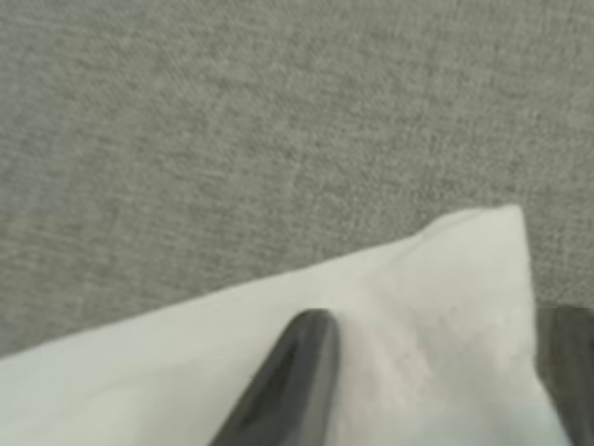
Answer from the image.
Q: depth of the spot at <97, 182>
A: Somewhere near 113 mm.
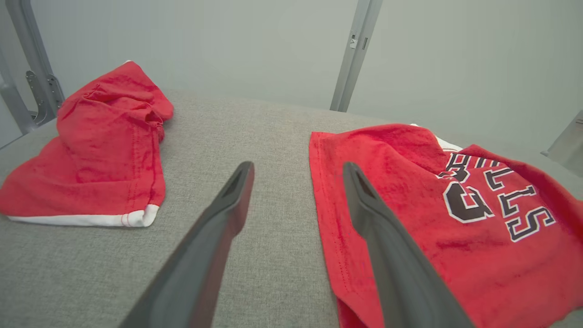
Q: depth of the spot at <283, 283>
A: Somewhere near 180 mm.
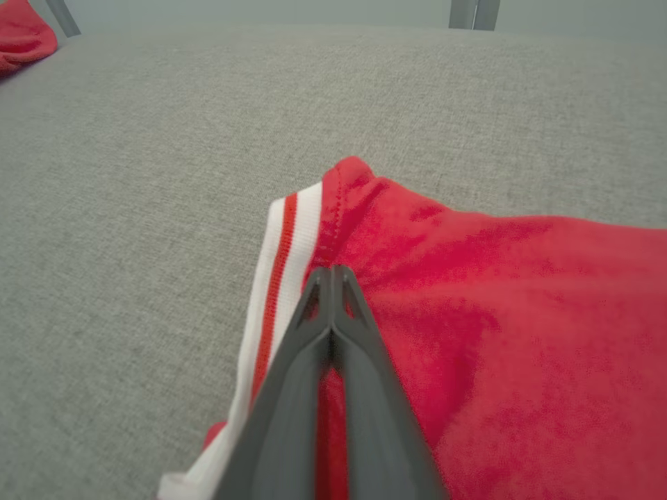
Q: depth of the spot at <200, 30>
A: Somewhere near 336 mm.
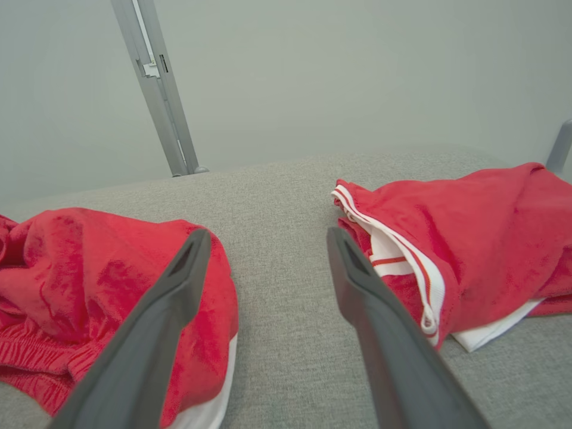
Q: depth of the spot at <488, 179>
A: Somewhere near 268 mm.
